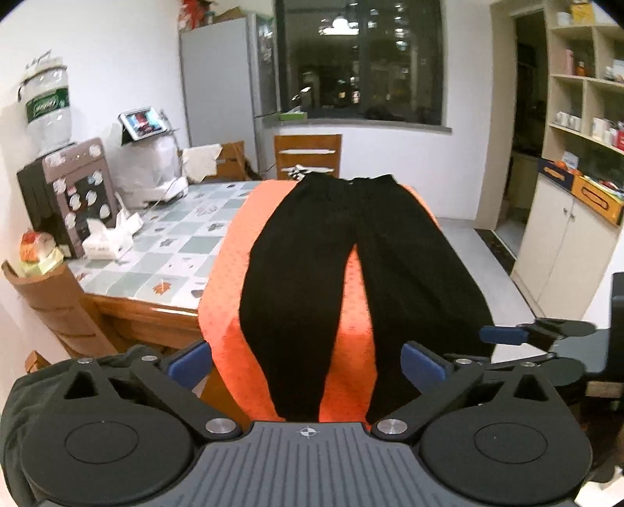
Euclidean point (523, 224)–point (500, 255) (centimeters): 94.8
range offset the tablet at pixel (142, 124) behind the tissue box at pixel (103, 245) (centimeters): 20.5
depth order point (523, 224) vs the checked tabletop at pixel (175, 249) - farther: point (523, 224)
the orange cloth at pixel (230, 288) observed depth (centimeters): 56.1
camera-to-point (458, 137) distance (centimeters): 204.1
